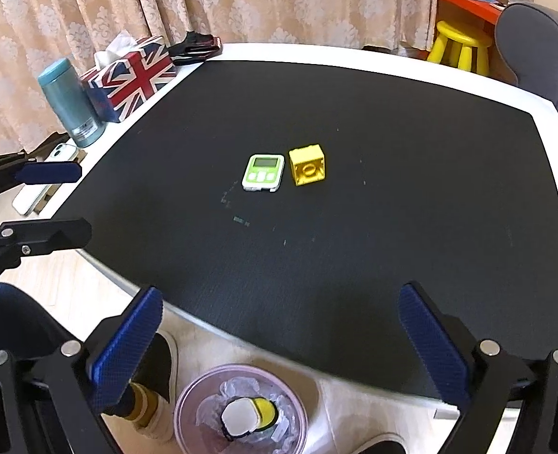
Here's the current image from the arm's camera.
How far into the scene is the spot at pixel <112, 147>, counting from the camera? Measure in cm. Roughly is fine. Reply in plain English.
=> I'd estimate 40cm.
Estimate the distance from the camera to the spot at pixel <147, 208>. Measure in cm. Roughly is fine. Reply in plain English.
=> Its depth is about 32cm.
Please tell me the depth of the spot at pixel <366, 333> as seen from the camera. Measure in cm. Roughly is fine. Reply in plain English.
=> 21cm or so.
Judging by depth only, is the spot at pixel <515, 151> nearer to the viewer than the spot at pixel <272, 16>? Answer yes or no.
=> yes
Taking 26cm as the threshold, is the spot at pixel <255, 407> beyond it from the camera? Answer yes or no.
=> yes
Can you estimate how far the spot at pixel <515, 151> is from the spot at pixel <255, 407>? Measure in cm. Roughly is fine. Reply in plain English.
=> ~62cm
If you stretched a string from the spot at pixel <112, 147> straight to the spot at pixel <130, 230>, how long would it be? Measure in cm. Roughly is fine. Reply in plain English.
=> Best guess: 19cm.
